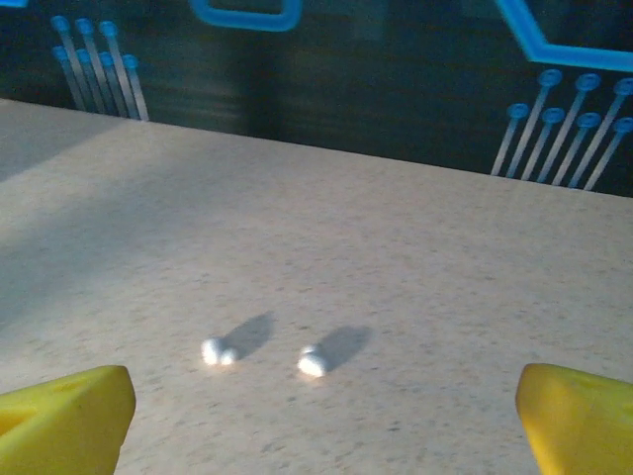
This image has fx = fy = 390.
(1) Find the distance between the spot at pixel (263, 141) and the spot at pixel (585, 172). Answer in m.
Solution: 0.409 m
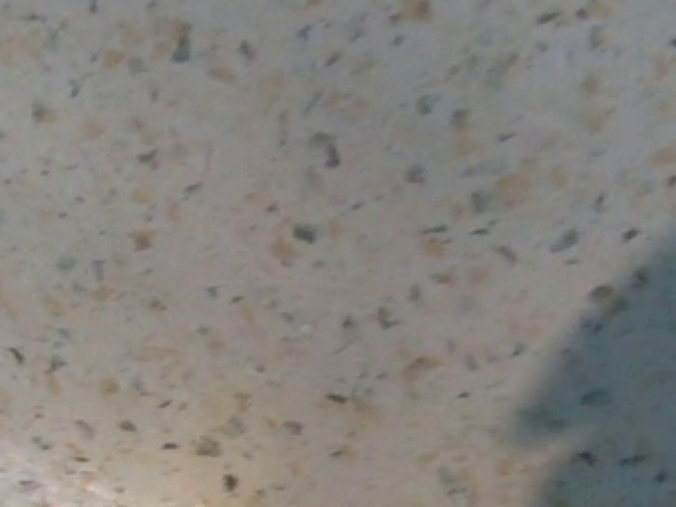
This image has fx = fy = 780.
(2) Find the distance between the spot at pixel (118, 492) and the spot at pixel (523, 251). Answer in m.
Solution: 0.063 m
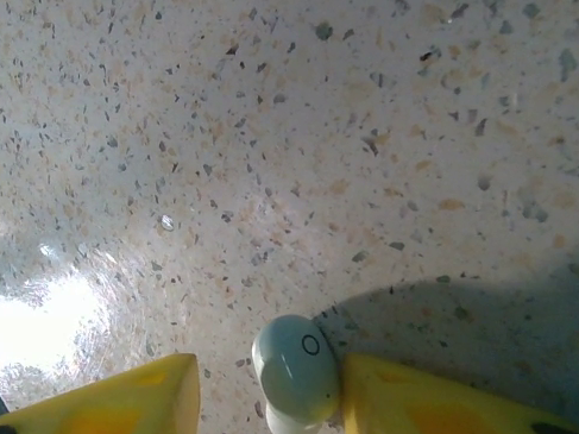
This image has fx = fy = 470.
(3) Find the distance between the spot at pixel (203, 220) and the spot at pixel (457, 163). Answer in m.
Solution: 0.061 m
